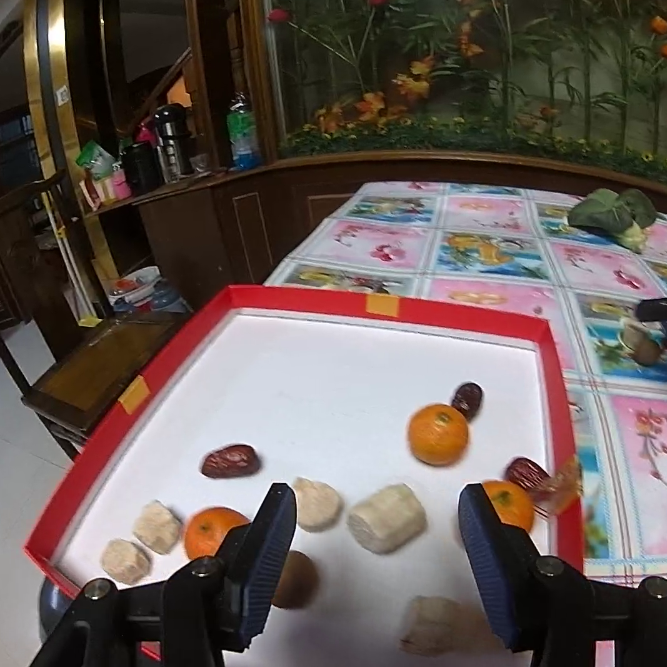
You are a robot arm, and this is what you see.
The orange fruit located at x=438, y=430 is roughly 31 millimetres across.
Of the orange fruit located at x=438, y=430 and the artificial garden display, the more remote from the camera is the artificial garden display.
